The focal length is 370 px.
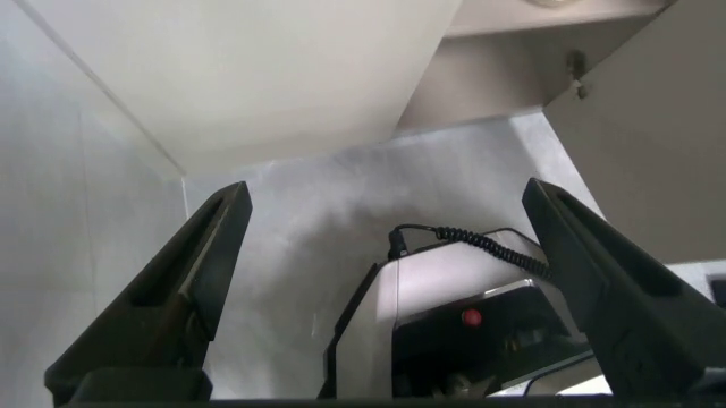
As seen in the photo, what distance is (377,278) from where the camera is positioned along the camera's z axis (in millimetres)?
564

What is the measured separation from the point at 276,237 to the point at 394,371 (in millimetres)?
380

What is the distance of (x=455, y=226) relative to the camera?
0.866m

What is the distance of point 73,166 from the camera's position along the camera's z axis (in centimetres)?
38.5

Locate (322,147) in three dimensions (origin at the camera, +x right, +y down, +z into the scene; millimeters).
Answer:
(-71, -110, 660)

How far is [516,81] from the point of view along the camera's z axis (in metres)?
0.826

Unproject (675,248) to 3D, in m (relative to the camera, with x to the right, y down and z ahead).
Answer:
(0.594, 0.074, 0.694)

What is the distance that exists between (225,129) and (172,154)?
0.095 meters

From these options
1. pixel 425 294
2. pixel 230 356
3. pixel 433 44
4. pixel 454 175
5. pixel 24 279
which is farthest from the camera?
pixel 454 175

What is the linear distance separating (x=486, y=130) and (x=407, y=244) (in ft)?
1.579

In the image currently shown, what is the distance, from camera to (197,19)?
0.975 ft

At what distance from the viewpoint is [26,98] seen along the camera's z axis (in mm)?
313

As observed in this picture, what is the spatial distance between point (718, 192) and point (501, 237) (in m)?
0.348

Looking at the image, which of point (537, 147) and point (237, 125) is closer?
point (237, 125)

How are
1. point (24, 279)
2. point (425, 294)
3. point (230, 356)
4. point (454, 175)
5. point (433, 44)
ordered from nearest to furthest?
point (24, 279)
point (433, 44)
point (425, 294)
point (230, 356)
point (454, 175)

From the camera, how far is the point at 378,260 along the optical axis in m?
0.817

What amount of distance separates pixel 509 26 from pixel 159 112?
0.445 m

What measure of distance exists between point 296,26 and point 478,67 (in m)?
0.588

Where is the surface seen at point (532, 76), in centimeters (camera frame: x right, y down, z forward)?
(38.6, -30.3, 83.4)

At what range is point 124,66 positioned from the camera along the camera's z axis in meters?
0.321

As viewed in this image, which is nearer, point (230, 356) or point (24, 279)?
point (24, 279)

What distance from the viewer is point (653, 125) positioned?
0.630 m

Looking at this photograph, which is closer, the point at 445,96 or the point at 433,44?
the point at 433,44
